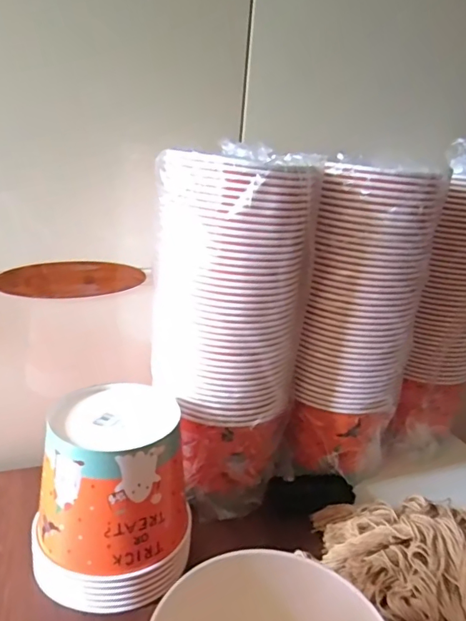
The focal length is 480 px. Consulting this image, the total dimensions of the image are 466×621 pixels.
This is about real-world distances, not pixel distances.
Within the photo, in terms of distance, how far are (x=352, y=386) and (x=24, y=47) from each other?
594 millimetres

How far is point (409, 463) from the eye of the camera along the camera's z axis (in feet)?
2.493

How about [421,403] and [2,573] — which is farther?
[421,403]

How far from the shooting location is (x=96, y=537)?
45.6 cm

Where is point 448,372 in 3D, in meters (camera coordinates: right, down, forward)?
(0.325, 0.093, 0.726)

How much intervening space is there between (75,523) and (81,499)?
0.028 meters

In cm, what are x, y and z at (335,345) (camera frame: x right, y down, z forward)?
(12.7, 4.4, 59.4)

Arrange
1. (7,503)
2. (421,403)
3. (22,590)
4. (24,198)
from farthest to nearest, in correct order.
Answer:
(421,403), (24,198), (7,503), (22,590)

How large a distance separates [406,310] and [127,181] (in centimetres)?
43.1

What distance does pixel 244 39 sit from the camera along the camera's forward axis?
630 mm

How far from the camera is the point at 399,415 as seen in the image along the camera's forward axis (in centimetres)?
73.9

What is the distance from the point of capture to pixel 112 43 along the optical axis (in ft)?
2.082

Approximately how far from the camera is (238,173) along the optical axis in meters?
0.466

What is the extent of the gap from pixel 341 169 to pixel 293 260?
114 mm

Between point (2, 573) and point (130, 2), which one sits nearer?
point (2, 573)

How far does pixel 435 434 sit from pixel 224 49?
0.641 meters

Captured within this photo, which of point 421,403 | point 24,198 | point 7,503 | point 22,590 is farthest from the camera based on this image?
point 421,403

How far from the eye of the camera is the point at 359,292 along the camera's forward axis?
1.860 feet

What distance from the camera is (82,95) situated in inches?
25.80

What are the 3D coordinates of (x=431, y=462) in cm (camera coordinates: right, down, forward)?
(31.6, 24.1, 76.5)

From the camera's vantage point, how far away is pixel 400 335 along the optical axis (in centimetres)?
60.5
